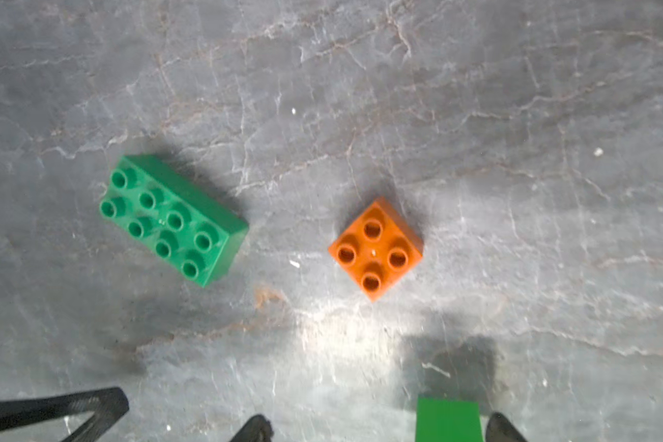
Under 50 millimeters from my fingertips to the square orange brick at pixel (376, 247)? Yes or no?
No.
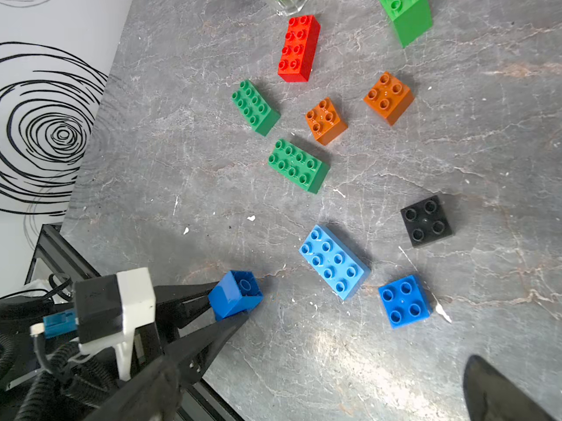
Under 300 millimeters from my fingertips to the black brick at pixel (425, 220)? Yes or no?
Yes.
